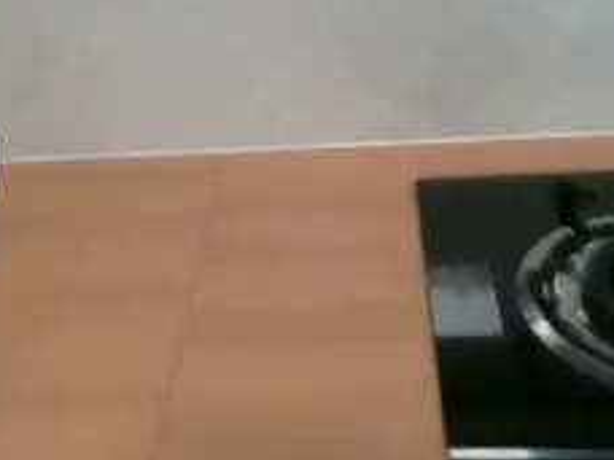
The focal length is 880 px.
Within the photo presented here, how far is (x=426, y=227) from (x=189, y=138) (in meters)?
0.276

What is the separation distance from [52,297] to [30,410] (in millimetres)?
129

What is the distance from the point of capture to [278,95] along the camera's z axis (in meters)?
0.887

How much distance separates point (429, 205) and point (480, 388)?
9.04 inches

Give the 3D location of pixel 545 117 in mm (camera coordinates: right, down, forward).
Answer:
(241, -117, 903)

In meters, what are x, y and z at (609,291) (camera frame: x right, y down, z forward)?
(0.229, 0.046, 0.684)

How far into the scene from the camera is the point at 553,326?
681mm

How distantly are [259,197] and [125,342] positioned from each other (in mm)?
224

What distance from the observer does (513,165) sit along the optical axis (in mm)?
879

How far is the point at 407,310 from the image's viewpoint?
0.711 meters

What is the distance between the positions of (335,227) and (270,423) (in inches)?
9.32

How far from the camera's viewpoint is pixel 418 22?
83.9 cm

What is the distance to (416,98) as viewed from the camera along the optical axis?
0.889 meters

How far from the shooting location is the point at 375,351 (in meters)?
0.676

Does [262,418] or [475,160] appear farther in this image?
[475,160]

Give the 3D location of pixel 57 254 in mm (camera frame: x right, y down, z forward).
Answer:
(-228, 21, 796)

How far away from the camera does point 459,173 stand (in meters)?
0.874

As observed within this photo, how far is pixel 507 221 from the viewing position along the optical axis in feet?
2.622

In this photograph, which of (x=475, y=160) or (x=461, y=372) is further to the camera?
(x=475, y=160)

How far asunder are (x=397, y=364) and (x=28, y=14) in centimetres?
48.7
